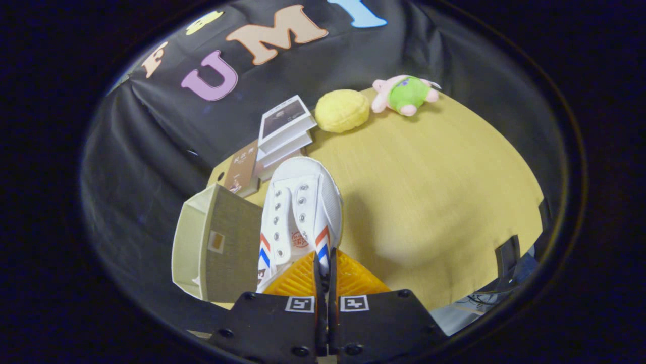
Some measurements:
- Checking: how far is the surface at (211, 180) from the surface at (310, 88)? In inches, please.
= 29
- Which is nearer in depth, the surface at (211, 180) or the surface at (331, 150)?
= surface at (331, 150)
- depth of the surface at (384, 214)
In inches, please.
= 11
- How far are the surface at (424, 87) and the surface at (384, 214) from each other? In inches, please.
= 15
